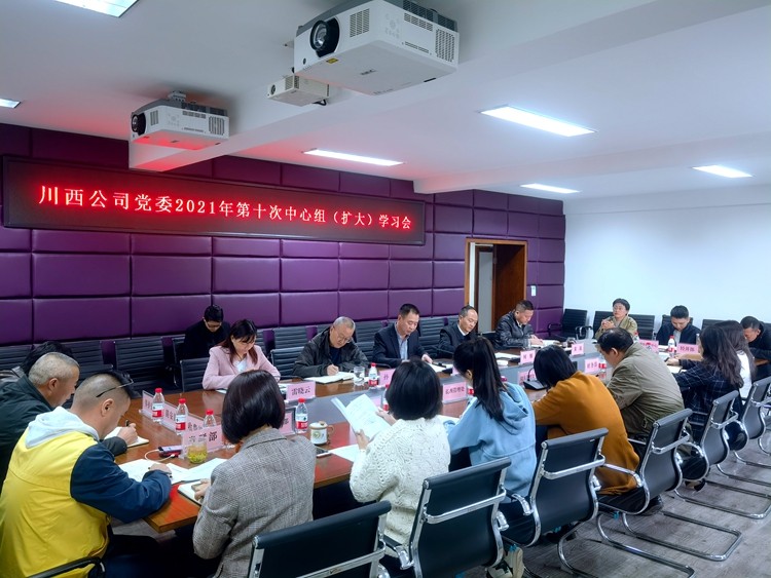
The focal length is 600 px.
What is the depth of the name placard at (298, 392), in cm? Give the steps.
Endpoints: (285, 392), (315, 389)
Real size ≈ 19.5 cm
Apparent size = sqrt((315 - 285)^2 + (392 - 389)^2) = 30 px
Depth = focal length * real size / apparent size = 600 * 19.5 / 30 = 390.0 cm
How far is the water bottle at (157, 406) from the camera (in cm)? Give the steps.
Endpoints: (158, 387), (157, 422)
Real size ≈ 19.2 cm
Apparent size = sqrt((158 - 157)^2 + (422 - 387)^2) = 35 px
Depth = focal length * real size / apparent size = 600 * 19.2 / 35 = 329.1 cm
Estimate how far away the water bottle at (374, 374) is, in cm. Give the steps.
Endpoints: (373, 363), (373, 387)
Real size ≈ 18.4 cm
Apparent size = 387 - 363 = 24 px
Depth = focal length * real size / apparent size = 600 * 18.4 / 24 = 460.0 cm
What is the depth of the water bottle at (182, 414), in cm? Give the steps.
Endpoints: (182, 397), (180, 434)
Real size ≈ 20.3 cm
Apparent size = sqrt((182 - 180)^2 + (434 - 397)^2) = 37 px
Depth = focal length * real size / apparent size = 600 * 20.3 / 37 = 329.2 cm
